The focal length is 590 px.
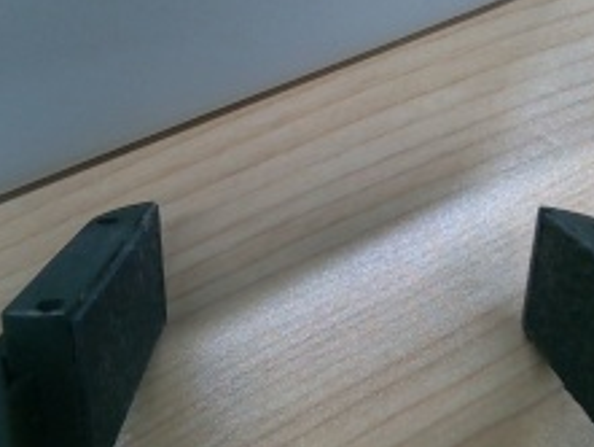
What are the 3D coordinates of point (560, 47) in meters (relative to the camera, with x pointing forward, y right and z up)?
(0.140, 0.063, 0.042)

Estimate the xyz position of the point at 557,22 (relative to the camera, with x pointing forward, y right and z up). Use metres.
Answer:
(0.144, 0.064, 0.050)

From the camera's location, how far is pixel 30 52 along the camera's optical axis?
87mm

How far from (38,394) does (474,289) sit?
0.251ft

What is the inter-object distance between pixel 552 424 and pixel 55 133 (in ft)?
0.328

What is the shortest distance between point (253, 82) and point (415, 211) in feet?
0.139

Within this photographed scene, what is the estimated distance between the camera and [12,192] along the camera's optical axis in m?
0.117

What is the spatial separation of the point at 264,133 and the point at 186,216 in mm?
26

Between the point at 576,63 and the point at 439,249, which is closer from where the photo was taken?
the point at 439,249

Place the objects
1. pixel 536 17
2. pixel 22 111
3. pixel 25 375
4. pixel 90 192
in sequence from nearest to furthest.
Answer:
pixel 25 375 → pixel 22 111 → pixel 90 192 → pixel 536 17

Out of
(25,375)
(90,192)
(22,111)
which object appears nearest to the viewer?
(25,375)

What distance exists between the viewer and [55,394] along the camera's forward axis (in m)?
0.064

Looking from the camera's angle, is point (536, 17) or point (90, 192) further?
point (536, 17)

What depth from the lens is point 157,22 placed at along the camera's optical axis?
0.094m

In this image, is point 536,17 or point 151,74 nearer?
point 151,74

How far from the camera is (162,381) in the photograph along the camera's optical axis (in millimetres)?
100

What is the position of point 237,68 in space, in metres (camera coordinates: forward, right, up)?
(0.115, -0.012, 0.031)

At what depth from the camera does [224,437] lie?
96 mm

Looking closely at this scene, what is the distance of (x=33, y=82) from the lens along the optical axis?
0.303ft

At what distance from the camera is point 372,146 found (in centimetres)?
12.5

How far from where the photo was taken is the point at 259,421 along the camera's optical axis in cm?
9.7

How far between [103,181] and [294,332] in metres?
0.050

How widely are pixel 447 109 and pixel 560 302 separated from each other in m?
0.059
